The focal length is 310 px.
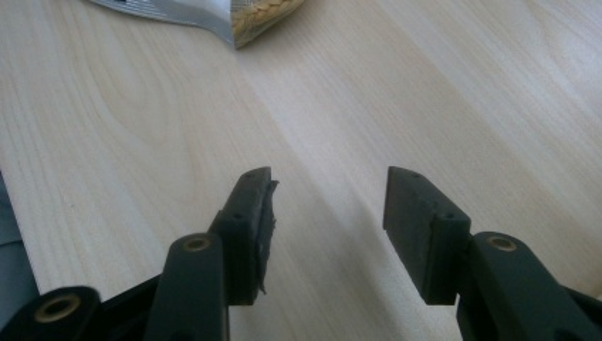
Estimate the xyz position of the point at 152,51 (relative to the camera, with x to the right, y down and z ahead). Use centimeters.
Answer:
(-7.6, -6.1, 15.9)

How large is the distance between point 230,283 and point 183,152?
0.272ft

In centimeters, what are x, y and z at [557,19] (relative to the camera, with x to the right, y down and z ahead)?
(13.6, -8.0, 16.2)

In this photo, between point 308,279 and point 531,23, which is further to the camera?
point 531,23

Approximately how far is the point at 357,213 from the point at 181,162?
8.0 centimetres

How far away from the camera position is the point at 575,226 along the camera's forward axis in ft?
0.409

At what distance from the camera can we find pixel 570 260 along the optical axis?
12.0 centimetres

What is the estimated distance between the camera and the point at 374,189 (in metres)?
0.131

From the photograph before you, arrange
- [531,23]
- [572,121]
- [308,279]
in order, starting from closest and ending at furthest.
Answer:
[308,279]
[572,121]
[531,23]

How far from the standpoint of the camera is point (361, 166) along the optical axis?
135 millimetres

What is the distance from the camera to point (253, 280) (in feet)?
0.240

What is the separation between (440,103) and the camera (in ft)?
0.477

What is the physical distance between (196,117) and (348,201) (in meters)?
0.080

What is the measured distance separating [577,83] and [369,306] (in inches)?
5.76

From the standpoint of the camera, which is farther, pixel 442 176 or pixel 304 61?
pixel 304 61

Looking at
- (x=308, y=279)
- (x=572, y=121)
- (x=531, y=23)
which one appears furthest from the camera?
(x=531, y=23)

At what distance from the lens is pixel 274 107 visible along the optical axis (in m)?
0.146

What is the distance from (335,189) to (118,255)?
9.2cm

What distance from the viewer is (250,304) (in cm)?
7.3

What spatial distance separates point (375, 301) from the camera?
0.116 meters

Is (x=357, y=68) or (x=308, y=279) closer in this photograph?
(x=308, y=279)

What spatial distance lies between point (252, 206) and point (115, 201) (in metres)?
0.085

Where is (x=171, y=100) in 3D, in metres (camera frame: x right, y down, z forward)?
(-0.062, -0.034, 0.148)
